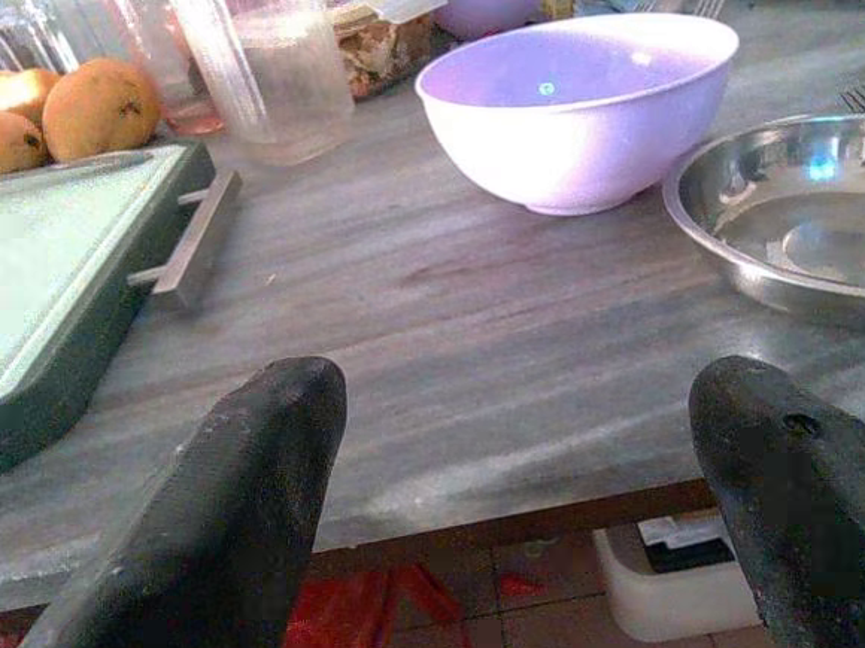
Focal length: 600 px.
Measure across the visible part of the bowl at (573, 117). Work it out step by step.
True span ≈ 11.2 cm
Edge pixels: (439, 141), (724, 91)
Span in the image = sqrt((724 - 439)^2 + (141 - 91)^2) = 289 px
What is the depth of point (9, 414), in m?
0.197
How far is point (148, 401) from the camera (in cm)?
21.9
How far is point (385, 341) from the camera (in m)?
0.222
